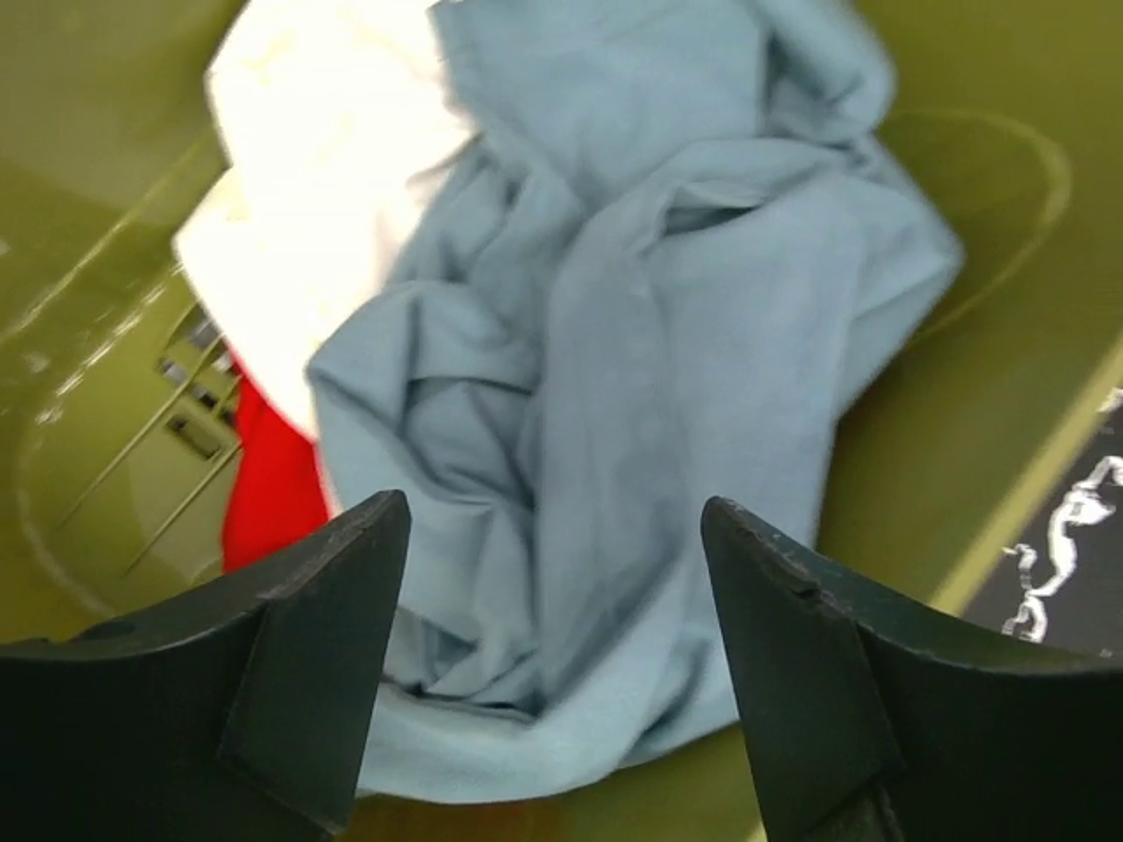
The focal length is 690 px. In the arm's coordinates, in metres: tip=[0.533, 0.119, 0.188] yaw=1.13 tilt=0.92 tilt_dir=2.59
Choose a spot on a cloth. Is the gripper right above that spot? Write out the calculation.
Cloth: pixel (629, 323)
Going straight down, the gripper lands at: (536, 503)
Gap right in the picture: about 0.025 m
Gap up in the picture: about 0.050 m
Picture right, in the arm's axes = (cos(yaw), sin(yaw)) = (cos(1.13), sin(1.13)) = (0.427, 0.904)
Picture up, in the arm's axes = (-sin(yaw), cos(yaw)) = (-0.904, 0.427)
Move = gap right * picture right + gap up * picture up = 0.025 * (0.427, 0.904) + 0.050 * (-0.904, 0.427) = (-0.035, 0.044) m
Goal = tip + move = (0.533, 0.119) + (-0.035, 0.044) = (0.498, 0.163) m
Distance to move = sqrt((-0.035)^2 + 0.044^2) = 0.056 m
Lined up (within 0.02 m)? 0.056 >= 0.02, so no
